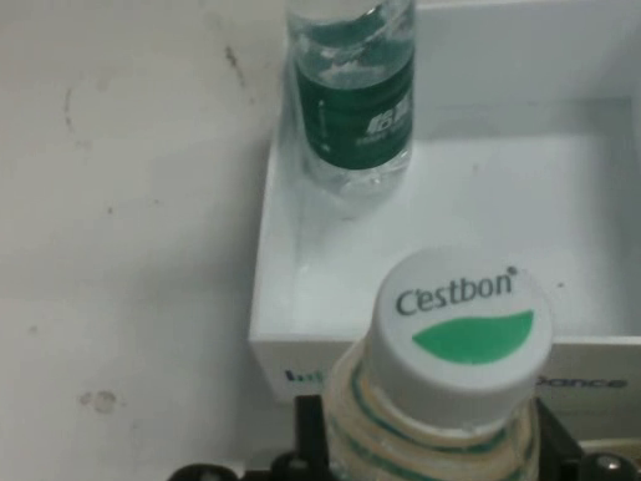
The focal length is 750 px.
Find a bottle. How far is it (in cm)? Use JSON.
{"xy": [351, 46], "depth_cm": 33.4}
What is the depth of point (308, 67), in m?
0.350
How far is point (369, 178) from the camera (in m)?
0.424
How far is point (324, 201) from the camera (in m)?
0.448
